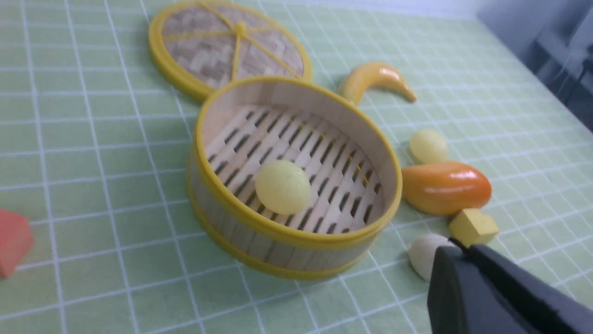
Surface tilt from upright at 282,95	4 deg
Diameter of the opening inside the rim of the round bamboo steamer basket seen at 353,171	0.215 meters
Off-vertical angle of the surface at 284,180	67 deg
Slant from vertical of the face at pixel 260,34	78 deg
